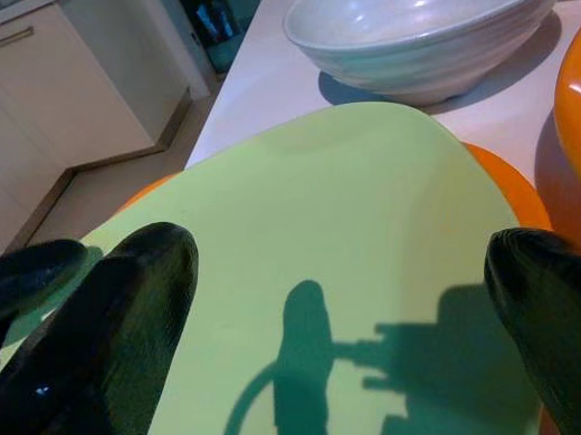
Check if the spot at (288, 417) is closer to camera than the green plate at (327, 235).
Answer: Yes
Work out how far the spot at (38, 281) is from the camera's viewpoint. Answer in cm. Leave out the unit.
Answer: 21.8
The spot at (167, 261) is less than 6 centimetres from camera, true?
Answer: No
